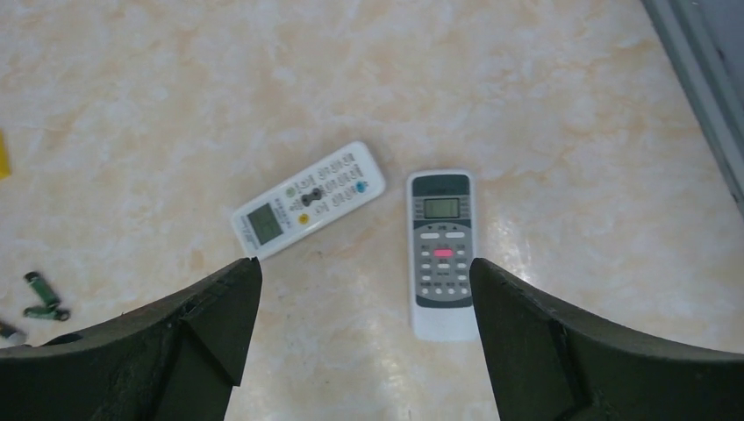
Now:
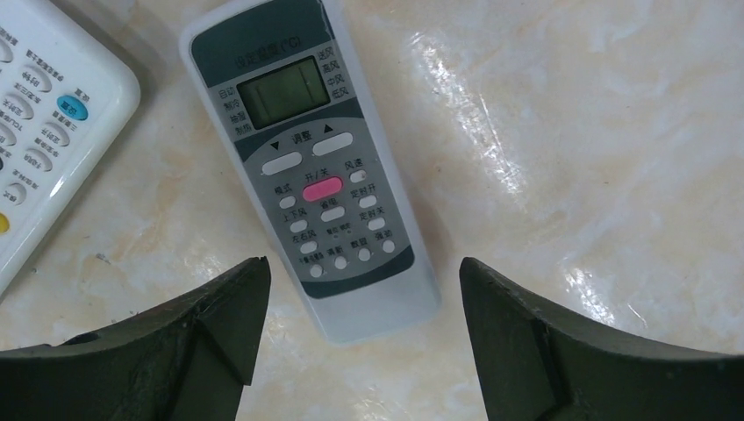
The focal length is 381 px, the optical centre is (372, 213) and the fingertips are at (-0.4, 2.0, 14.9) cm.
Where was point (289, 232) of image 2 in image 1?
[420, 268]
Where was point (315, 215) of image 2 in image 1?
[435, 263]
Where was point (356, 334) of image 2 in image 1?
[431, 335]
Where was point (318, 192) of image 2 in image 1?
[440, 253]
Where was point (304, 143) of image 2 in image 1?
[442, 230]
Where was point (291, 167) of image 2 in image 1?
[433, 238]
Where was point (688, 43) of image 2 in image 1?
[631, 246]
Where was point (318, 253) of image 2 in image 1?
[429, 282]
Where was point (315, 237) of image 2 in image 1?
[431, 274]
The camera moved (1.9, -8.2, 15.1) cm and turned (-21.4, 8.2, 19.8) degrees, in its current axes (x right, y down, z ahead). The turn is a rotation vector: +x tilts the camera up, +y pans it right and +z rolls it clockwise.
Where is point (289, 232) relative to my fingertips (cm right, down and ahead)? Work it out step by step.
In image 1: (420, 268)
Lens distortion: small
With the camera's turn undone = (420, 268) rotated by (21.4, -8.2, -19.8) degrees = (357, 116)
Parallax in y = 116 - 232 = -116 px
Pixels from centre = 116 - 213 = -97 px
Depth = (focal length × move down - pixels from centre × move ahead) / parallax = (381 × (-8.2) - (-97) × 15.1) / (-116) = (-3124.2 - (-1464.7)) / (-116) = -1659.5 / (-116) = 14.3 cm
Right of the camera = (x - centre x) × depth / focal length = (289 - 372) × 14.3 / 381 = -3.1 cm
Down from the camera = (y - centre y) × depth / focal length = (232 - 213) × 14.3 / 381 = 0.7 cm
From the fingertips = (right, down, depth) - fingertips = (-3.1, 0.7, 14.3) - (-0.4, 2.0, 14.9) = (-2.7, -1.3, -0.6) cm
Between the fingers? maybe
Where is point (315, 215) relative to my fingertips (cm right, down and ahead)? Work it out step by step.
In image 1: (435, 263)
Lens distortion: small
With the camera's turn undone = (435, 263) rotated by (21.4, -8.2, -19.8) degrees = (370, 106)
Parallax in y = 106 - 215 = -109 px
Pixels from centre = 106 - 213 = -107 px
Depth = (focal length × move down - pixels from centre × move ahead) / parallax = (381 × (-8.2) - (-107) × 15.1) / (-109) = (-3124.2 - (-1615.7)) / (-109) = -1508.5 / (-109) = 13.8 cm
Right of the camera = (x - centre x) × depth / focal length = (315 - 372) × 13.8 / 381 = -2.1 cm
Down from the camera = (y - centre y) × depth / focal length = (215 - 213) × 13.8 / 381 = 0.1 cm
From the fingertips = (right, down, depth) - fingertips = (-2.1, 0.1, 13.8) - (-0.4, 2.0, 14.9) = (-1.7, -1.9, -1.1) cm
Between the fingers? no
